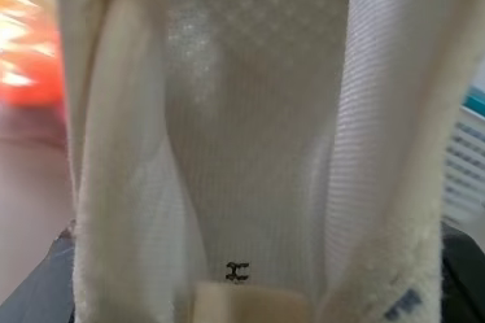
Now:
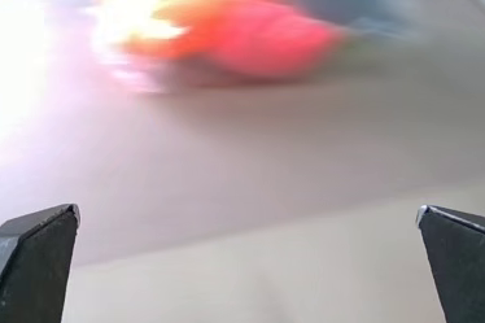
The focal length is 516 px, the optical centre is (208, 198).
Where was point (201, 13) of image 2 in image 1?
[50, 71]
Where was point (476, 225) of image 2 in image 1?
on the gripper
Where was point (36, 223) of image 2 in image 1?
on the gripper
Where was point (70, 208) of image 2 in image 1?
on the gripper
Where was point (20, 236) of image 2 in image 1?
on the gripper
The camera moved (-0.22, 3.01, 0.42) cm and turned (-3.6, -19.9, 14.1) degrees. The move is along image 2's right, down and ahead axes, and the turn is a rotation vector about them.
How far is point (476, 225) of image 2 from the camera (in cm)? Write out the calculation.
Match in image 1: it moves with the camera, so can't triangulate
Estimated depth ≈ 8.6 cm
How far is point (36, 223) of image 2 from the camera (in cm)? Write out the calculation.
Match in image 1: it moves with the camera, so can't triangulate
Estimated depth ≈ 8.7 cm
